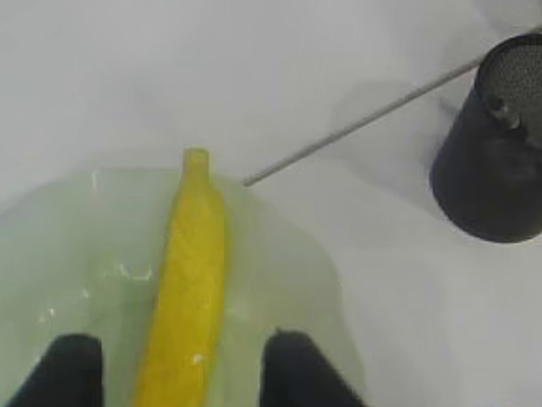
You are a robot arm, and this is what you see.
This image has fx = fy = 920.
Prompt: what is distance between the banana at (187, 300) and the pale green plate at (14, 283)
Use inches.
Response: 3.8 in

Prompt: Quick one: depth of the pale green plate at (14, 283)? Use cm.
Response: 50.6 cm

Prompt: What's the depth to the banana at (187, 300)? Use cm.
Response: 50.6 cm

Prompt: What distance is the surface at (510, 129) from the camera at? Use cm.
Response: 51.2 cm

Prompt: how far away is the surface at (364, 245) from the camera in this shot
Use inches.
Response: 22.9 in

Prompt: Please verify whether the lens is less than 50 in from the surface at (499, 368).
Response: yep

